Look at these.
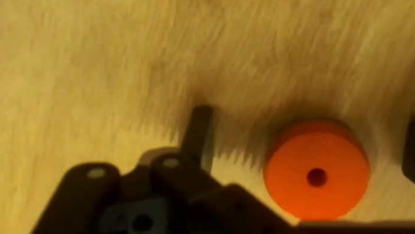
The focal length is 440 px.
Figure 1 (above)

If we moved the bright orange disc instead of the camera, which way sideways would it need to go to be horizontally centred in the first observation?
left
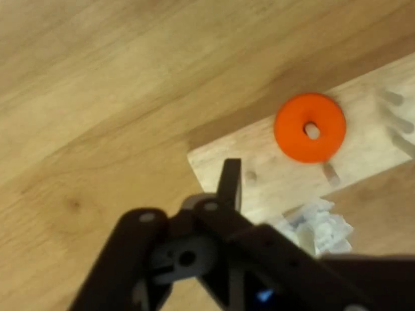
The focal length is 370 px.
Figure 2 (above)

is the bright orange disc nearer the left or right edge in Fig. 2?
right
